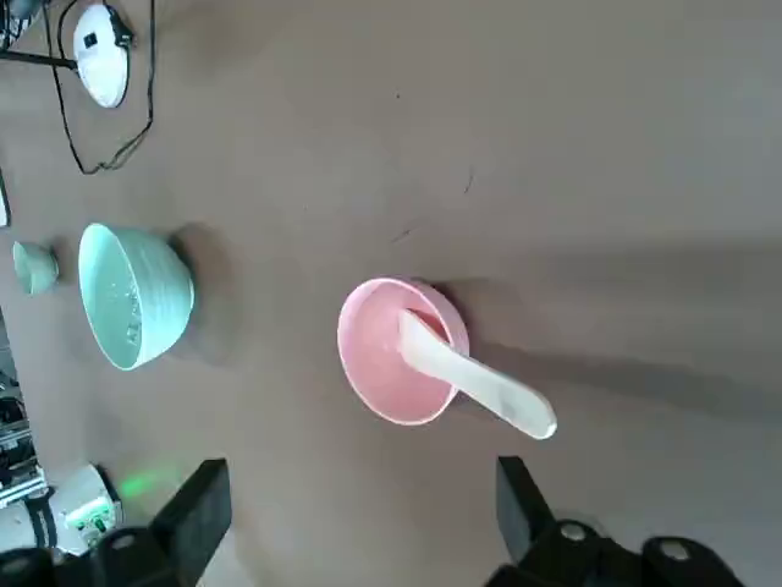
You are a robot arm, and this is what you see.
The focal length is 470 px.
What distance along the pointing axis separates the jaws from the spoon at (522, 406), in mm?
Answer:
102 mm forward.
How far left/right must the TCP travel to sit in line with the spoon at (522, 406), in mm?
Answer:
My estimate is 79 mm right.
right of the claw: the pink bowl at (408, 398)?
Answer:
yes
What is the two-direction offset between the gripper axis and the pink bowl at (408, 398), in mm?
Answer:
You'd move 21 mm right and 60 mm down.
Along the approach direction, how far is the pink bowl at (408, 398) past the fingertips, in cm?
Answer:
Estimated 24 cm.
